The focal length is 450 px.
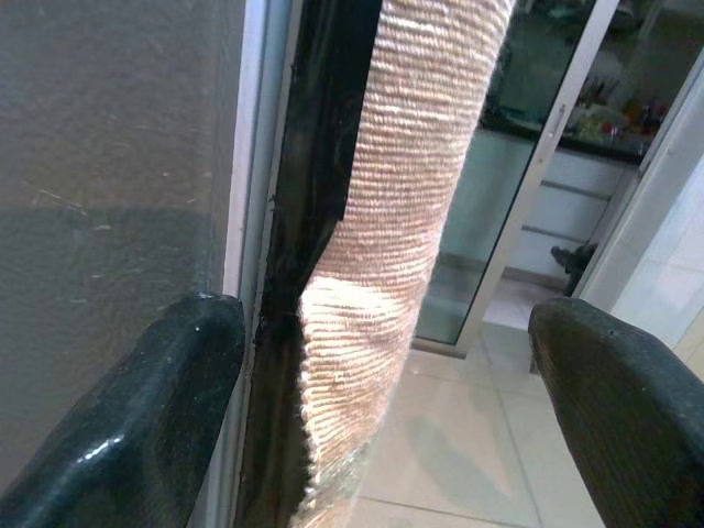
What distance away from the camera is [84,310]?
111 mm

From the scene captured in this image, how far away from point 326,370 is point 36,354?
0.270 feet

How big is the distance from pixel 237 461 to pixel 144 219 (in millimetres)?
64

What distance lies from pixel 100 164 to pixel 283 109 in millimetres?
38

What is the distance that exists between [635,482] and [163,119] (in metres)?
0.098

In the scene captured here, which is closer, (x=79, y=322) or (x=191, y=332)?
(x=191, y=332)

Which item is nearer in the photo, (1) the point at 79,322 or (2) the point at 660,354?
(2) the point at 660,354

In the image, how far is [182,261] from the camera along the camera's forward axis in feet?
0.348

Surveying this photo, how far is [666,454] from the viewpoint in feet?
0.201

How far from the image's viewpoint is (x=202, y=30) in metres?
0.087

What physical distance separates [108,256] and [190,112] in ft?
0.129

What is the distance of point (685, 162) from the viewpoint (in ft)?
3.471

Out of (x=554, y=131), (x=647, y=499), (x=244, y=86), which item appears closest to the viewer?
(x=647, y=499)

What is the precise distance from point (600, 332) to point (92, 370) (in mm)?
111

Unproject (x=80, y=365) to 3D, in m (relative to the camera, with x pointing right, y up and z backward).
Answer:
(-0.067, -0.025, -0.110)

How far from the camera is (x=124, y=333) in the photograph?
4.10 inches

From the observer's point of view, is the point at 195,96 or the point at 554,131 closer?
the point at 195,96

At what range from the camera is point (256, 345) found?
0.354ft

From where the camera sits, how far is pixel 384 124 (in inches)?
3.51

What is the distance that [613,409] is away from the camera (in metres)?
0.072

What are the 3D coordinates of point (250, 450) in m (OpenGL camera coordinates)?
(-0.026, -0.047, -0.113)

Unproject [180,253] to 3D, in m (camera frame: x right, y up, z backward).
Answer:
(-0.041, 0.003, -0.106)

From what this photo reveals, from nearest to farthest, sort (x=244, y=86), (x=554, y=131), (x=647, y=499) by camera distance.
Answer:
(x=647, y=499) < (x=244, y=86) < (x=554, y=131)
